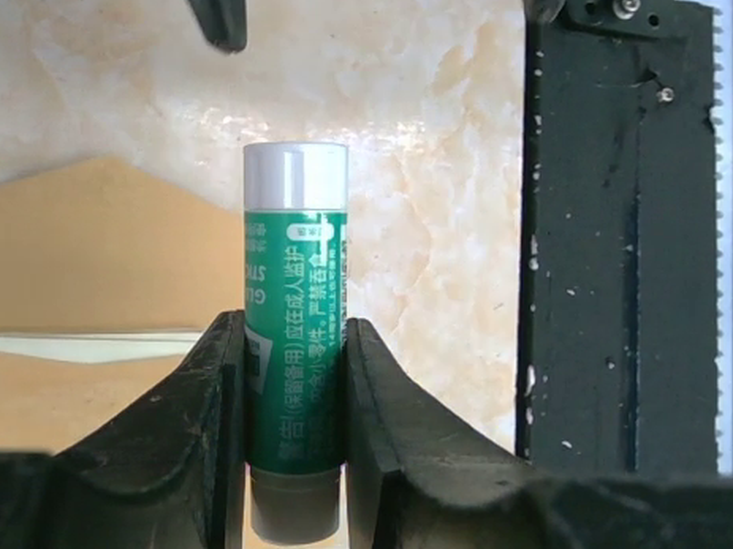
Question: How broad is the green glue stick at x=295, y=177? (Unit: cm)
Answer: 1.7 cm

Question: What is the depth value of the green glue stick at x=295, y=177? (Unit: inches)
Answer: 4.7 in

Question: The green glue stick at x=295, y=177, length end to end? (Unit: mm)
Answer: 73 mm

